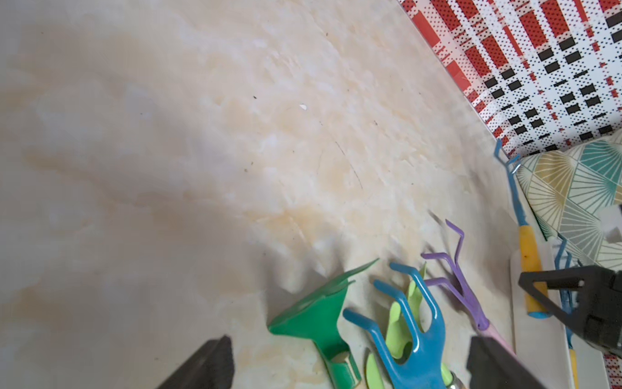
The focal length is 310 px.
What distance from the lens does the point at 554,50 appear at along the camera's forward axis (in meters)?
0.500

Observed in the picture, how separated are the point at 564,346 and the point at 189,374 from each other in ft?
1.403

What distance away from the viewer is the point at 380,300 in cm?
26.1

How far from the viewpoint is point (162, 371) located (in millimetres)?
159

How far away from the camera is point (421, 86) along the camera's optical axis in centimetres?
43.1

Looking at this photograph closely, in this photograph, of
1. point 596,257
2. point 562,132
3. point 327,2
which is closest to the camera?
point 327,2

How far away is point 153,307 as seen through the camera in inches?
6.43

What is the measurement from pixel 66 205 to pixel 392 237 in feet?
0.779

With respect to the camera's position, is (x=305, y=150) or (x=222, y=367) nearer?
(x=222, y=367)

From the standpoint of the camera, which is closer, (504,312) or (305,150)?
(305,150)

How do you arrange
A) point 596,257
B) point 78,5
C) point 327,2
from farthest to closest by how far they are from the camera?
point 596,257 → point 327,2 → point 78,5

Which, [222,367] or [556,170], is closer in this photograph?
[222,367]

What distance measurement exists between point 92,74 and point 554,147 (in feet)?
2.705

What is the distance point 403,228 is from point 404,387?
132 millimetres

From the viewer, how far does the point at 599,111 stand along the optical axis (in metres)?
0.549

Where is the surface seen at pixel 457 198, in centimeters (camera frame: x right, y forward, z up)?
(20.5, 40.7, -0.4)

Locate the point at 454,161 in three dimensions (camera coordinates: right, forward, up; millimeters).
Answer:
(216, 435, 46)

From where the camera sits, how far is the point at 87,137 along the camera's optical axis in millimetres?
166

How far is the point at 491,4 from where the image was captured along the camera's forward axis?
1.588 ft

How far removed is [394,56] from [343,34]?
0.334ft

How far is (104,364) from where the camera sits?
14.7cm

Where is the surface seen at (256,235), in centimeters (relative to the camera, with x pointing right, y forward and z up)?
(-3.3, 20.7, -2.4)

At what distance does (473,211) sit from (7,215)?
0.459 metres
